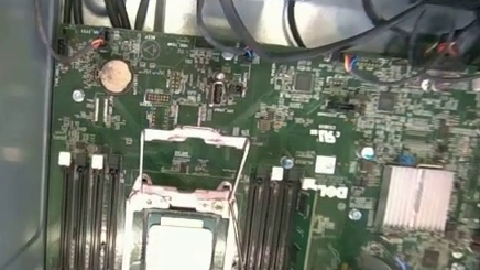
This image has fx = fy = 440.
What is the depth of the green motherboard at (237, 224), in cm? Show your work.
Actual size ≈ 30.4 cm
Edge pixels: (48, 209), (470, 244)
Size in pixels = √((470 - 48)² + (244 - 209)²) = 423 px
Depth = focal length × actual size / size in pixels = 440 × 30.4 / 423 = 31.6 cm
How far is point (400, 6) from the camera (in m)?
0.299
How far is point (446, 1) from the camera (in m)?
0.231
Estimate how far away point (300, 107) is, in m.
0.294
